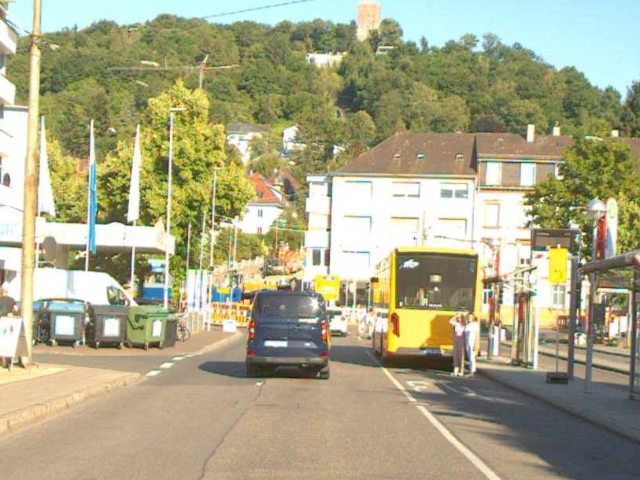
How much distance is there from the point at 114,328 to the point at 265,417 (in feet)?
82.5

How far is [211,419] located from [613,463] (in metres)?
6.78

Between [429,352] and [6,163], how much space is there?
4595 cm

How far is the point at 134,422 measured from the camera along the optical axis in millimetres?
18500

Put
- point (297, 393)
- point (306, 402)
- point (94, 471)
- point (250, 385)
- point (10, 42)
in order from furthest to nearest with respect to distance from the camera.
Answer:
1. point (10, 42)
2. point (250, 385)
3. point (297, 393)
4. point (306, 402)
5. point (94, 471)

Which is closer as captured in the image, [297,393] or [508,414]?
[508,414]

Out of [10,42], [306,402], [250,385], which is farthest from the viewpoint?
[10,42]

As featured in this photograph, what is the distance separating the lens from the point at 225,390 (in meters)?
25.6

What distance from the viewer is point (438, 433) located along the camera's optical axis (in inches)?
675

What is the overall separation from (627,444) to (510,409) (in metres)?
5.44

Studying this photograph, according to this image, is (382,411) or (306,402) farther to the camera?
(306,402)

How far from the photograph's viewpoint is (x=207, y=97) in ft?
262

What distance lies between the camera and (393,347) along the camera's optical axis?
35.0 meters

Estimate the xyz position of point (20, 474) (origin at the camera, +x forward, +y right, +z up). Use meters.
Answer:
(12.58, -2.97, -2.22)

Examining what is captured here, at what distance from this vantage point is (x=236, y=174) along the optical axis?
258 ft

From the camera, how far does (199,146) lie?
7883cm

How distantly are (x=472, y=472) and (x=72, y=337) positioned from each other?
3211cm

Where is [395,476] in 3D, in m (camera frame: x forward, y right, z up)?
(12.47, 0.75, -2.23)

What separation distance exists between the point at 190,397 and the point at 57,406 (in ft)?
12.7

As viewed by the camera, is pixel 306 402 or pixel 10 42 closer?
pixel 306 402

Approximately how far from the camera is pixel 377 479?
12192 millimetres

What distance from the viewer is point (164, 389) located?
26041 mm

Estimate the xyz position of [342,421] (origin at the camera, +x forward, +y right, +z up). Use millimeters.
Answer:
(18844, 324, -2574)
